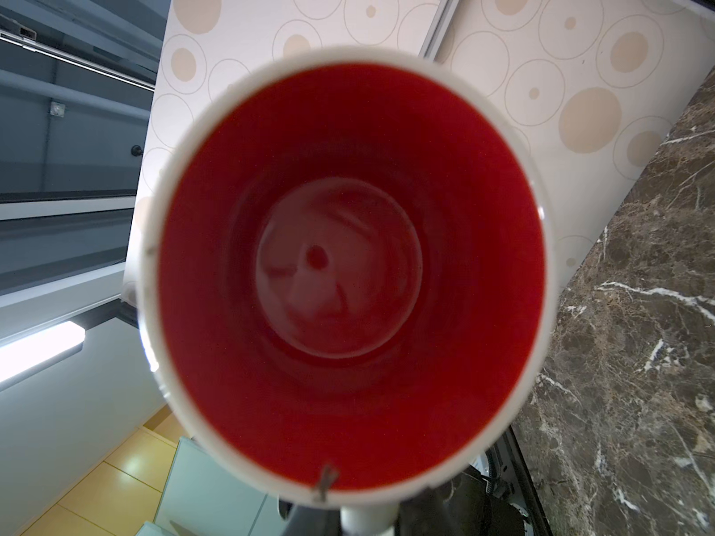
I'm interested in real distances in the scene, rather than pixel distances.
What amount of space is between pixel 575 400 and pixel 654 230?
25.8cm

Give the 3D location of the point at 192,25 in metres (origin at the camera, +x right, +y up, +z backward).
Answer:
(-0.332, 0.460, -0.618)

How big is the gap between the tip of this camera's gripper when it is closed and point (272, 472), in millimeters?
42

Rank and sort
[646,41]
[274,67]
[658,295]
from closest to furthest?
[274,67], [658,295], [646,41]

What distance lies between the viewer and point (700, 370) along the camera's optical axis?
0.289 m

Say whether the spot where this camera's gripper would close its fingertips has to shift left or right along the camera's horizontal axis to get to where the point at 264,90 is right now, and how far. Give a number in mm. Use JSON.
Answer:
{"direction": "left", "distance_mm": 22}

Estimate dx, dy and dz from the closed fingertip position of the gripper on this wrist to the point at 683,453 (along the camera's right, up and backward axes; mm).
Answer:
(312, -118, -181)

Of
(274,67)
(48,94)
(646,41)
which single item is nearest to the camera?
(274,67)

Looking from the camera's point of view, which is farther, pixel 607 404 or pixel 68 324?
pixel 68 324

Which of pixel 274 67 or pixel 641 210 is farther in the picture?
pixel 641 210

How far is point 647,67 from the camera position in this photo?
49.6 centimetres

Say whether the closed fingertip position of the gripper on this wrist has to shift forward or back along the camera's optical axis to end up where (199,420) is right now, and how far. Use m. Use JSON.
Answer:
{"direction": "back", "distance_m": 0.036}

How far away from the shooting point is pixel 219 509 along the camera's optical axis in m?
0.067

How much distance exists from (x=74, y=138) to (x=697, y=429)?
337.7cm

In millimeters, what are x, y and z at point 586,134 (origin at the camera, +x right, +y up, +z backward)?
(429, 234, -538)

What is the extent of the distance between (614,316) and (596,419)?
0.459 ft

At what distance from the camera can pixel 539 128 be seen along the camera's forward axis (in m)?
0.551

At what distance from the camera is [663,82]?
49.6cm

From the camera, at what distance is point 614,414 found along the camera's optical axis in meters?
0.358

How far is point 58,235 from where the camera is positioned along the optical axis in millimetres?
2259

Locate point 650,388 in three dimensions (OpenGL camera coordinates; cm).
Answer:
(33.7, -12.9, -32.9)

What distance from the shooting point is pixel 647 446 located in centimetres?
30.8

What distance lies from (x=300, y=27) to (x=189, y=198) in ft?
2.217

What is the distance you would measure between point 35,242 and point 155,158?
7.387 ft

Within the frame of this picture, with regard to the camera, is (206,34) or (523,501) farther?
(206,34)

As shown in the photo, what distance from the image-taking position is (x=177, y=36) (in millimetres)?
628

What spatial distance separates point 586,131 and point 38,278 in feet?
10.080
